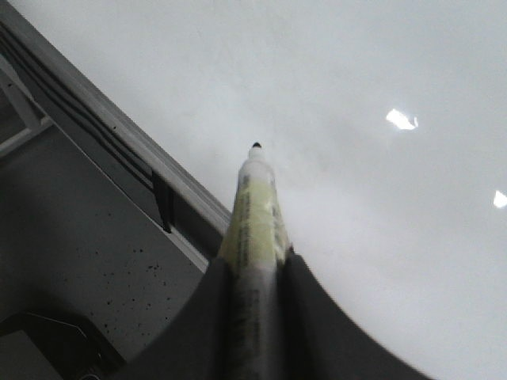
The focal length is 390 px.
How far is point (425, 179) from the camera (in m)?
0.241
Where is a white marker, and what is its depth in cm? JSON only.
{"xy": [254, 248], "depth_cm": 11.3}
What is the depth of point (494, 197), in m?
0.227
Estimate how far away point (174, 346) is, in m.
0.070
